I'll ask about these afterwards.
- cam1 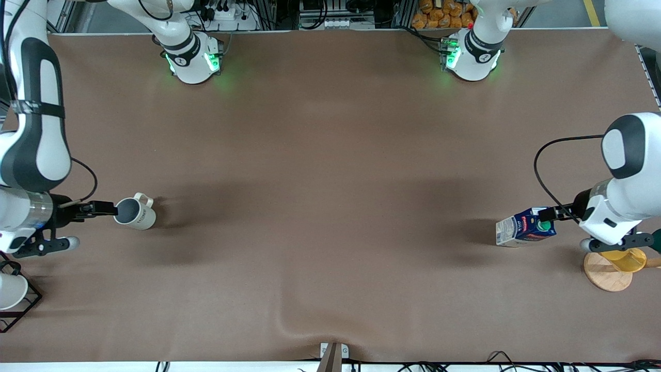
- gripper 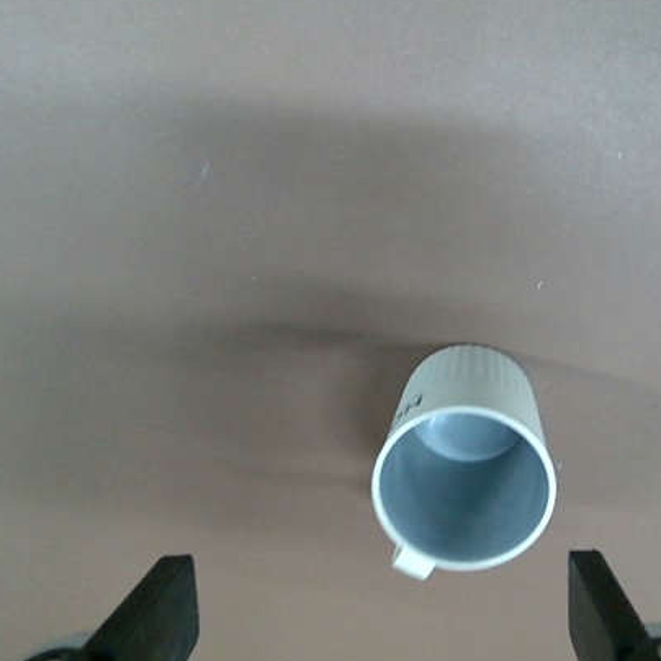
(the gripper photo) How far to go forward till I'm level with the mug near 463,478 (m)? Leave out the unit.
0.199

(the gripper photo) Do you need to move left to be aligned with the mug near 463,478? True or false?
False

